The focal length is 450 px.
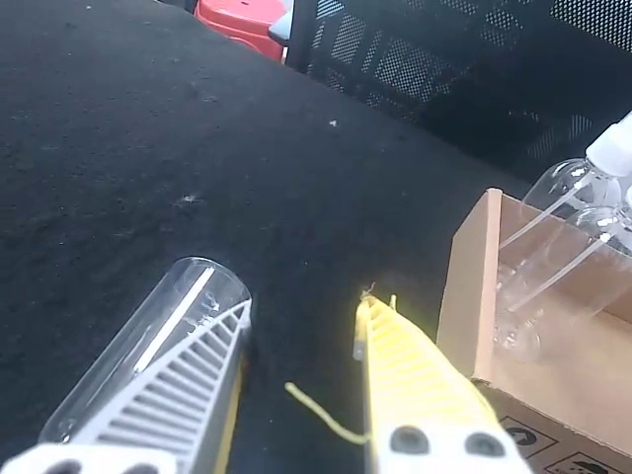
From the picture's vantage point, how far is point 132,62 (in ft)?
1.11

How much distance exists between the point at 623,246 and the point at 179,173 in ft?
0.77

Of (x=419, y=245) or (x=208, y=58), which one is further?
(x=208, y=58)

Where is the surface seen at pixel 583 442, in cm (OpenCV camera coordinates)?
(10.8, 8.2, 17.4)

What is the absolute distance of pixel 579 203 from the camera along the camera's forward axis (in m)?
0.23

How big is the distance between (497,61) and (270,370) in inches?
17.04

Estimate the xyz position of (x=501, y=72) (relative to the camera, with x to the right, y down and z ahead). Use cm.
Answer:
(21.3, -17.3, 49.1)

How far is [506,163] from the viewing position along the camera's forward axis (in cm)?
55.7

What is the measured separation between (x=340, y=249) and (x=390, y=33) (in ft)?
1.11

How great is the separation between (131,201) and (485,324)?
0.19m

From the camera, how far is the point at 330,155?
0.33 m

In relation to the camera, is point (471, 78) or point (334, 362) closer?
point (334, 362)

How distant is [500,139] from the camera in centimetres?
53.9

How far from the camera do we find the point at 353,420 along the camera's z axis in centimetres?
20.2

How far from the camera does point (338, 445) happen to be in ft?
0.63

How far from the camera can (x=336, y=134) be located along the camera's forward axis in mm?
354

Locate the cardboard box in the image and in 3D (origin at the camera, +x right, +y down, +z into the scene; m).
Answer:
(471,286), at (0.085, 0.028, 0.229)

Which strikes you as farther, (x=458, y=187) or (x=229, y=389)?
(x=458, y=187)
